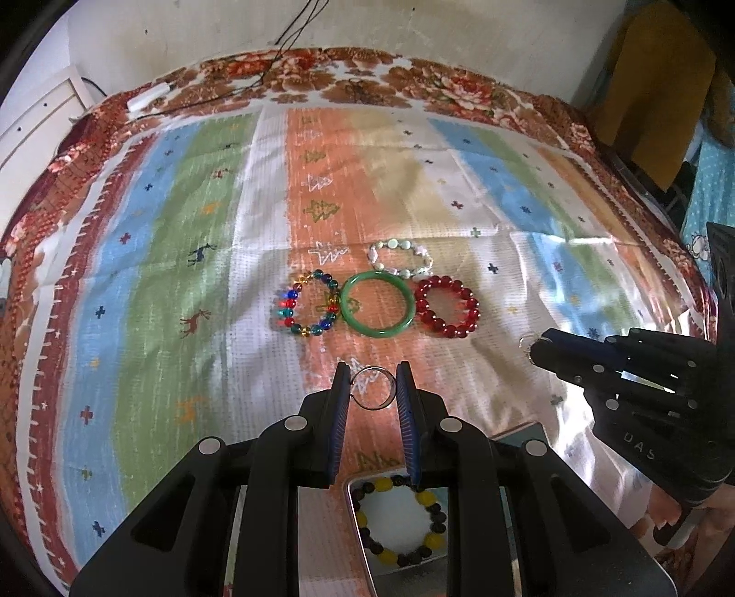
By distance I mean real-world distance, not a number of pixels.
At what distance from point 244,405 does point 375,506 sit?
12.7 cm

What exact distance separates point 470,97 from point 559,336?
866 millimetres

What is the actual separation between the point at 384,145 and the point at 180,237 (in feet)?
1.161

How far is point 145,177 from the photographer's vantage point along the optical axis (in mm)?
319

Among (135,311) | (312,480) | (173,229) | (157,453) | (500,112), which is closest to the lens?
(312,480)

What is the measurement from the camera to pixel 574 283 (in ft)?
1.127

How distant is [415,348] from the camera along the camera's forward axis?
0.826 ft

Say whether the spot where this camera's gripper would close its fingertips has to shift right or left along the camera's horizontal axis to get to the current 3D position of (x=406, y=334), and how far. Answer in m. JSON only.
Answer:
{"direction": "right", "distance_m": 0.032}

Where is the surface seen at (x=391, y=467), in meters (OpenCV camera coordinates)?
(0.014, 0.128, 0.193)

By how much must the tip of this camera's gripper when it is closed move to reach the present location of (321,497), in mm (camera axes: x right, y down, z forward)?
(-37, 107, 39)

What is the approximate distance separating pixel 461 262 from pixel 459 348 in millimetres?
108

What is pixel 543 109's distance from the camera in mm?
739

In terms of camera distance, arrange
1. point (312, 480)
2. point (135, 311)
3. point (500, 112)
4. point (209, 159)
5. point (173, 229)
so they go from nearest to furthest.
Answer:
1. point (312, 480)
2. point (135, 311)
3. point (173, 229)
4. point (209, 159)
5. point (500, 112)

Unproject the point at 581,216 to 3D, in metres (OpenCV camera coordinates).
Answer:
(0.448, -0.187, 0.463)

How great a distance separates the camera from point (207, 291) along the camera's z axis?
242 millimetres

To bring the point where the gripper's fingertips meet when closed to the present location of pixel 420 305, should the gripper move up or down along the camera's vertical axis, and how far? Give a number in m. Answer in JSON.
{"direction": "up", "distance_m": 0.033}

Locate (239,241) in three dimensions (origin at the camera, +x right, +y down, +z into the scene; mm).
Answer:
(-146, -67, 279)

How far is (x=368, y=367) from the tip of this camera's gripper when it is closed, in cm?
10.6

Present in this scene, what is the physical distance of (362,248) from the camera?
0.994ft

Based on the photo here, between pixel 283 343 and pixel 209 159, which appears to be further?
pixel 209 159

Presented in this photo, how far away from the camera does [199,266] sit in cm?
25.4

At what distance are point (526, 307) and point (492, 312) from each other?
5.3 cm

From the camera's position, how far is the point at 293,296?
0.256 metres

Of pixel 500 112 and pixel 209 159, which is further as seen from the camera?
pixel 500 112

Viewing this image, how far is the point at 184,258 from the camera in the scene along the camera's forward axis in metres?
0.256

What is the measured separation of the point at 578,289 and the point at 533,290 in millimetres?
108

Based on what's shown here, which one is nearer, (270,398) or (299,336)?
(270,398)
